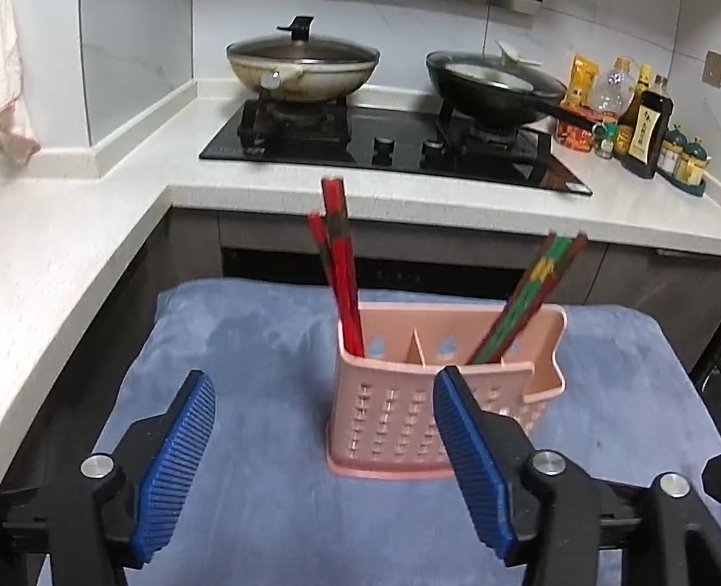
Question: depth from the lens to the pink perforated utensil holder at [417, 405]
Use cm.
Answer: Around 31.8 centimetres.

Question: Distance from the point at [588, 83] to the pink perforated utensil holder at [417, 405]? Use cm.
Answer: Around 117.9 centimetres.

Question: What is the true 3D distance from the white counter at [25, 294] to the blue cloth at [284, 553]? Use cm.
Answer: Around 38.4 centimetres.

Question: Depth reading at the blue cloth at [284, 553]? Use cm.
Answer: Around 31.1 centimetres.

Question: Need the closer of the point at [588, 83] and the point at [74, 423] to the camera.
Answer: The point at [74, 423].

